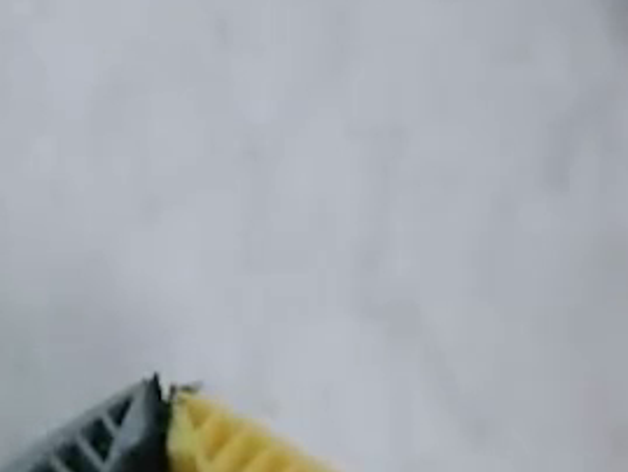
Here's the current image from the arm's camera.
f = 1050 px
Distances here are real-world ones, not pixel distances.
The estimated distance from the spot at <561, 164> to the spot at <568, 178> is 0.1 inches.
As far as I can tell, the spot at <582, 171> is 6.1 inches from the camera.
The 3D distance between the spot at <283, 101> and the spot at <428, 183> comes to 1.0 inches.
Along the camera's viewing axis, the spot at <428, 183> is 6.1 inches out.
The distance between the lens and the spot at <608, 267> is 6.0 inches.
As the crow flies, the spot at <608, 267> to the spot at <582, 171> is 0.6 inches.
